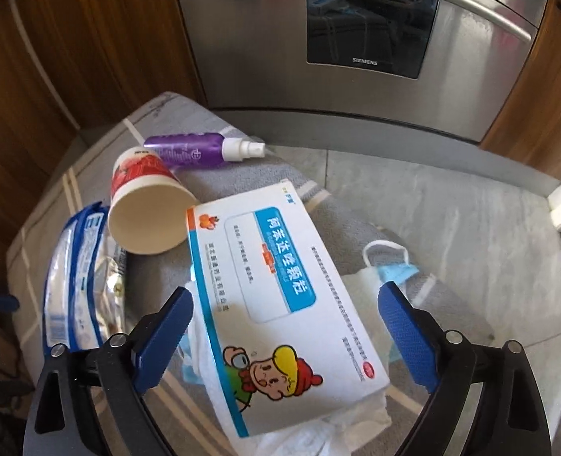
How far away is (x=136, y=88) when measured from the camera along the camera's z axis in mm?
402

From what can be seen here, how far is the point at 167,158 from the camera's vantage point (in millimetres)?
212

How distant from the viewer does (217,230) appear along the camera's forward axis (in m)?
0.149

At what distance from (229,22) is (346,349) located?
43.0cm

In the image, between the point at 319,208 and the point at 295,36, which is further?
the point at 295,36

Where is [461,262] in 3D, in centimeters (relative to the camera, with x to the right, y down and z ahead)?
(36.0, 7.2, 39.1)

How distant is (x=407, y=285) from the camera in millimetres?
163

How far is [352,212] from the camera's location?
0.641ft

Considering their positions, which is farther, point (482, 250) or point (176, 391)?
point (482, 250)

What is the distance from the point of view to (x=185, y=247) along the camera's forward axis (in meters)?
0.193

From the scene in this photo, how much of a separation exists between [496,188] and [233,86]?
2.247 ft

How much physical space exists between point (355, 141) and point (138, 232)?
18.27 inches

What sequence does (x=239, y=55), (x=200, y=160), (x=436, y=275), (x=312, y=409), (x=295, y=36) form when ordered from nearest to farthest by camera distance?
(x=312, y=409)
(x=200, y=160)
(x=295, y=36)
(x=239, y=55)
(x=436, y=275)

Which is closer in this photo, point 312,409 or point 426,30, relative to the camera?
point 312,409

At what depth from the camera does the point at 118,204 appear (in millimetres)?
135

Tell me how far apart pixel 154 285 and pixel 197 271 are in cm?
7.6

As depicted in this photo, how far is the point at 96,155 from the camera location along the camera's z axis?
0.850 feet

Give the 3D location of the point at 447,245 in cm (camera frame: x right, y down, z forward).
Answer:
(33.3, 3.7, 41.1)

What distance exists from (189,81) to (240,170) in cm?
31.7

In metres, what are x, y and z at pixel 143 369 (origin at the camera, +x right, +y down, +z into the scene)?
(-0.045, 0.046, 0.062)

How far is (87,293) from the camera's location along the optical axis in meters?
0.135

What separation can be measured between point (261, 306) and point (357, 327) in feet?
0.166

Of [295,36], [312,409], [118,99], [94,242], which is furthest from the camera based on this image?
[118,99]
